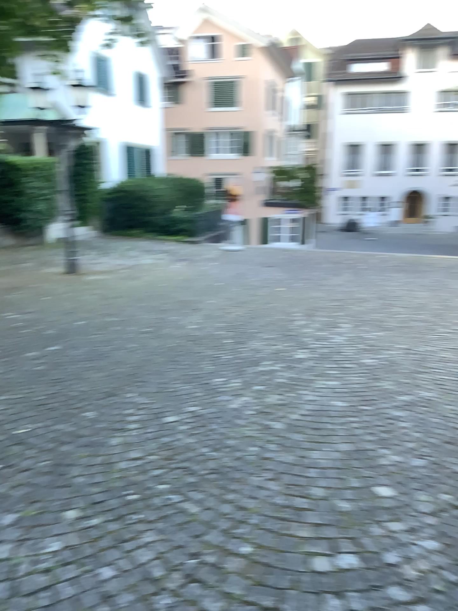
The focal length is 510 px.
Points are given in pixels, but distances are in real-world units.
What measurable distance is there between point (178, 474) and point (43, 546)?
2.47 ft

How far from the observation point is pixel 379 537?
2.14 m

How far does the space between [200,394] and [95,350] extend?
4.91 ft

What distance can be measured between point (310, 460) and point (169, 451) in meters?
0.79

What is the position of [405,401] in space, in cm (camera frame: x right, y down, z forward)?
(132, 76, 379)

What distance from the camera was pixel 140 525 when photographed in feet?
7.18

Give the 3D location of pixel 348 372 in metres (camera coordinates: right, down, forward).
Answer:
(1.05, 0.64, 4.45)

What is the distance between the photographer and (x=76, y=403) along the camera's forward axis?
11.8 ft

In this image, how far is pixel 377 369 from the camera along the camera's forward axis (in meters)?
4.53

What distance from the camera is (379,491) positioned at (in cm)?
250

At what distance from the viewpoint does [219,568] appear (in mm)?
1931

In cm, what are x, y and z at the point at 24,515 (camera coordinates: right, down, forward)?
(-90, 96, 226)

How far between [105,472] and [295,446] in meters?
1.09

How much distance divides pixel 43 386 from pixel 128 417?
0.94 m

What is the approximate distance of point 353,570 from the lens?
194cm

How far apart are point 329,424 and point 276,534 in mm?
1266

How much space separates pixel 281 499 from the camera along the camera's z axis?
2410 millimetres

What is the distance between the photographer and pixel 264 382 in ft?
13.6
